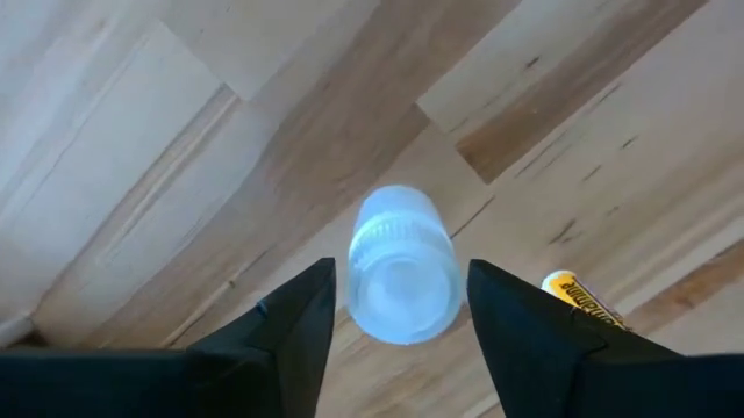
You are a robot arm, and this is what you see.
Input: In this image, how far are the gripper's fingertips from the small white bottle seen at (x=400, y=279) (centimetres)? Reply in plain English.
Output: Something like 0.9 centimetres.
